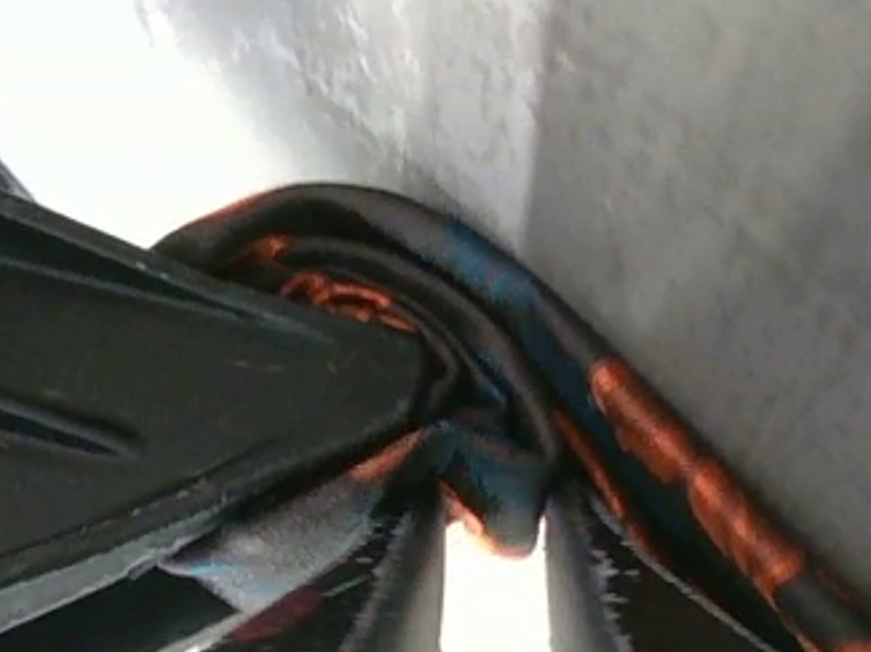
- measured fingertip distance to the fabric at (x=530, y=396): 2.5 cm.
